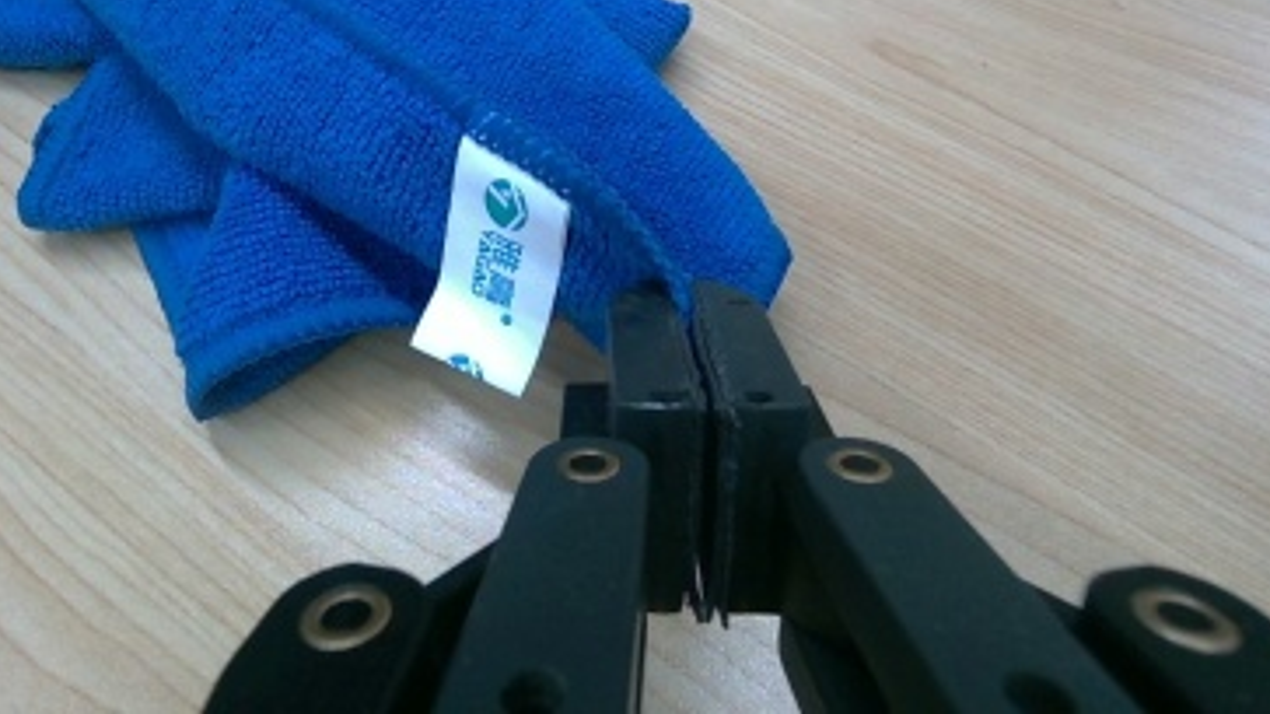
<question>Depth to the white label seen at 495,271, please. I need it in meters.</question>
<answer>Approximately 0.111 meters.</answer>
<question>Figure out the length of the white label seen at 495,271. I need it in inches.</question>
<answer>It's 1.3 inches long.</answer>
